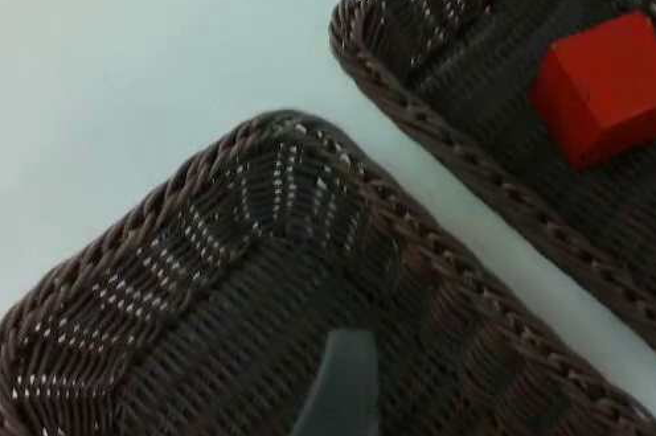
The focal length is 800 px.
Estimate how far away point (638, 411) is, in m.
0.319
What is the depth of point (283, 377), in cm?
37.2
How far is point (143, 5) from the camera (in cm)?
47.2
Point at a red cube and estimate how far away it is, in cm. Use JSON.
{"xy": [614, 86], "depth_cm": 37.1}
